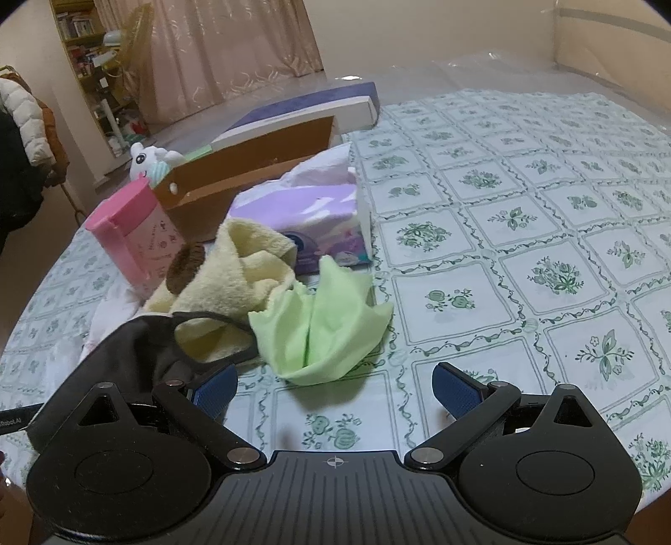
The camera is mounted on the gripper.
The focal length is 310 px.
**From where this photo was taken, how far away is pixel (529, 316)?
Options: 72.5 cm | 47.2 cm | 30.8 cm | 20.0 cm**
20.0 cm

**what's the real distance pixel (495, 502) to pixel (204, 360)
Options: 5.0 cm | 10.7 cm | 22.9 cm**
22.9 cm

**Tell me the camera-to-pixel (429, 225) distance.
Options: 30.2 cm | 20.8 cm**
30.2 cm

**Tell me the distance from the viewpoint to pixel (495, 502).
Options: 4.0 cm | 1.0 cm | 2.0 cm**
4.0 cm

